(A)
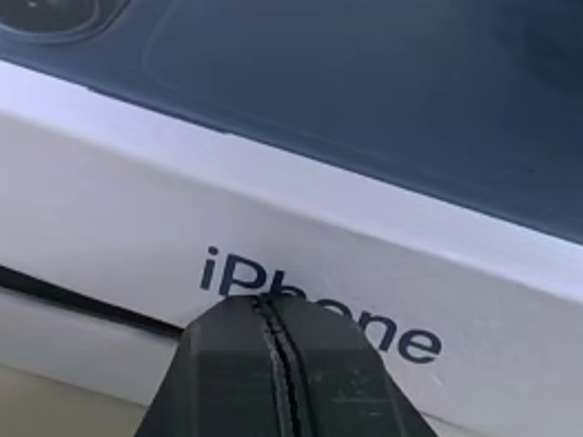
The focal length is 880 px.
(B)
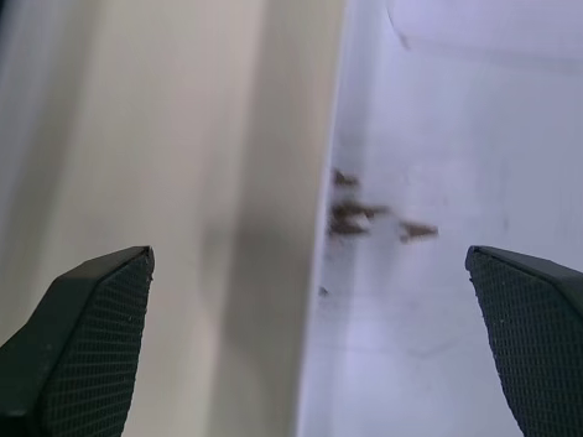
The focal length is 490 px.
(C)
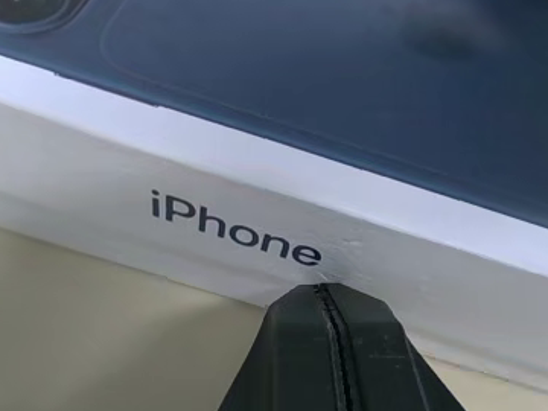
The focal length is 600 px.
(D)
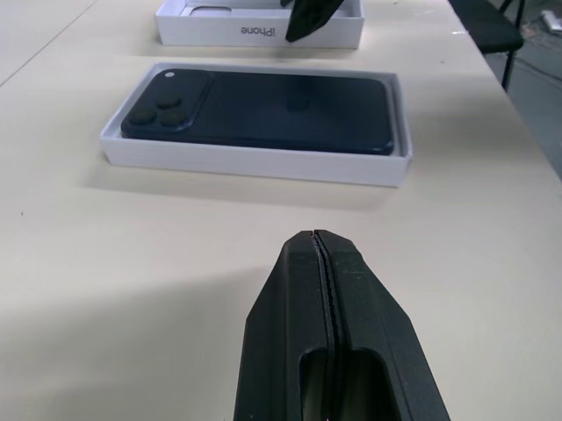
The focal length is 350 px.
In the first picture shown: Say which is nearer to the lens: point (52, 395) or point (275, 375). point (275, 375)
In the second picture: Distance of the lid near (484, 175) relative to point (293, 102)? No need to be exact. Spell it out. fifty-six millimetres
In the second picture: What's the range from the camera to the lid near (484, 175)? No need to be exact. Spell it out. one hundred thirty-six millimetres
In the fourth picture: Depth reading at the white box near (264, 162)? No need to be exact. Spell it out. one hundred eighty-two millimetres
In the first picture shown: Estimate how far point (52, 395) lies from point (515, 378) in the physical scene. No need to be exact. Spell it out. sixty-one millimetres
